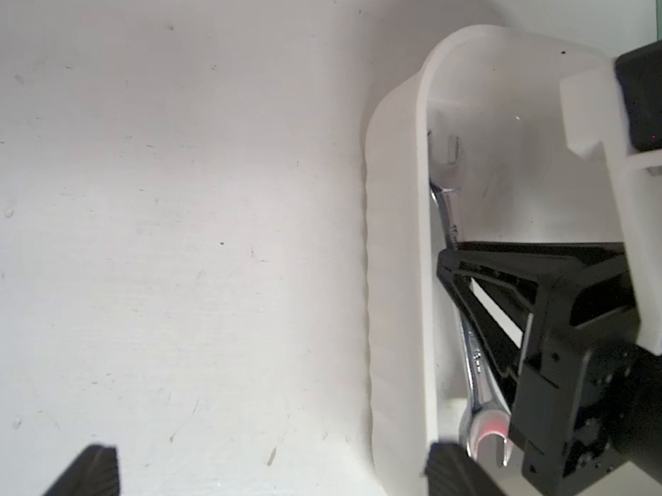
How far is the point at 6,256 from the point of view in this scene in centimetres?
19.2

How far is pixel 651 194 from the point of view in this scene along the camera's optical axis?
6.83 inches

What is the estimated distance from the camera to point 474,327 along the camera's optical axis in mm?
233

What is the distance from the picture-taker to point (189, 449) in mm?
229

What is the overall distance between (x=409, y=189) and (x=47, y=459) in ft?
0.637

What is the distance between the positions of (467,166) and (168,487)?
236 mm

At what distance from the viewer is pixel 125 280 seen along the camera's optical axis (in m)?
0.215

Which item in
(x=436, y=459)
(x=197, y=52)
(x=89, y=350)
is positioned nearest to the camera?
(x=436, y=459)

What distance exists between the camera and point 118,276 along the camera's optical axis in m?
0.214

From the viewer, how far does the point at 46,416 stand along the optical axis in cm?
20.0

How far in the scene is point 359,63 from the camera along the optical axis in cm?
27.8

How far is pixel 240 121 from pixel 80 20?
89 millimetres

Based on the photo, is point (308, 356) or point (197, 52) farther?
point (308, 356)

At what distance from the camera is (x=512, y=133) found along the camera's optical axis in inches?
12.77

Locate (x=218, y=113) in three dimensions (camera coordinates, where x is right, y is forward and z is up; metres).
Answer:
(-0.059, 0.237, 0.066)

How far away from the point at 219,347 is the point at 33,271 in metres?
0.092

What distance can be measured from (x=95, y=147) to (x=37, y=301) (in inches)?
2.73

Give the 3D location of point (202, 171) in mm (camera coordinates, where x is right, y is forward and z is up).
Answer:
(-66, 233, 37)

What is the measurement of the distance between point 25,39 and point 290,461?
0.231 metres

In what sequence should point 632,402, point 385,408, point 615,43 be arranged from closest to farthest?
point 632,402 → point 385,408 → point 615,43

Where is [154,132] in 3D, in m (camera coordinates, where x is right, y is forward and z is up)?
(-0.088, 0.222, 0.054)

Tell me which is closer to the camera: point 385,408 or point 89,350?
point 89,350

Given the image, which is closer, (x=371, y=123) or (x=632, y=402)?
(x=632, y=402)
